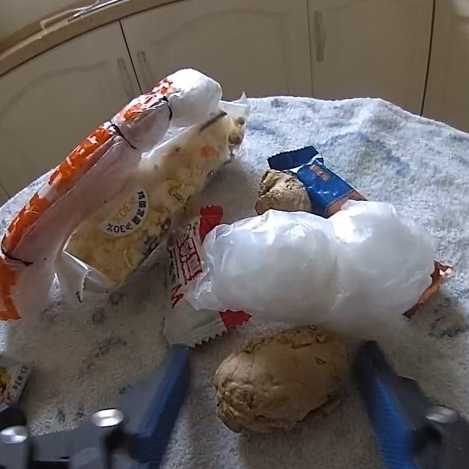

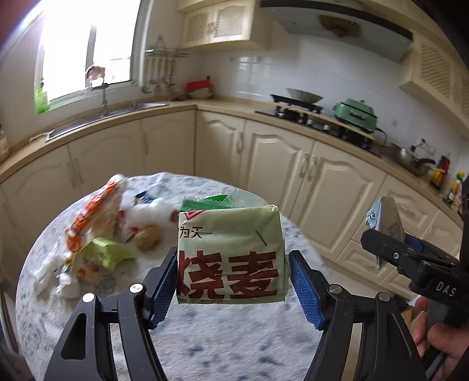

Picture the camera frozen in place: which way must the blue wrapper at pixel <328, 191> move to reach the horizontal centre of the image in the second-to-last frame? Left.
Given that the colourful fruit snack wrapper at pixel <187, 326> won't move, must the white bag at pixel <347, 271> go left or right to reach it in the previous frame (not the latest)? Left.
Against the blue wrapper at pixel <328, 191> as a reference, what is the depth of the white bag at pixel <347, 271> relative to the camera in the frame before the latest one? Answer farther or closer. Closer.
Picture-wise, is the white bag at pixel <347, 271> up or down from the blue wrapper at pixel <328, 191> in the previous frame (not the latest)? Down.
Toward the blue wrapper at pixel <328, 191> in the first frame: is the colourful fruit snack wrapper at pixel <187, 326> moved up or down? Up.
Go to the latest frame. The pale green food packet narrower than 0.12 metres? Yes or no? Yes.
